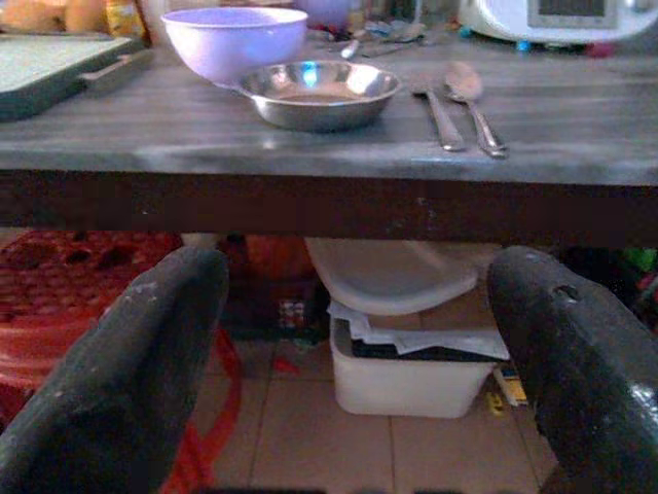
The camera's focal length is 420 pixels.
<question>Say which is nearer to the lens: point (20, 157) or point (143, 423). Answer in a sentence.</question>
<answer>Of point (20, 157) and point (143, 423), the one in front from the camera's view is point (143, 423).</answer>
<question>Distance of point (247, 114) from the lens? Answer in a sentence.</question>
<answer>In camera coordinates, point (247, 114) has a depth of 0.359 m.</answer>
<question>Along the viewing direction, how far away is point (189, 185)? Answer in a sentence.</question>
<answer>As far as I can tell, point (189, 185) is 0.308 m from the camera.</answer>
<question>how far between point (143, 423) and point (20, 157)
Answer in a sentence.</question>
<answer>Between point (143, 423) and point (20, 157), the distance is 0.321 m.</answer>
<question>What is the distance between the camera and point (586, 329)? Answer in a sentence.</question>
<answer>Seen from the camera, point (586, 329) lies at a depth of 0.067 m.</answer>
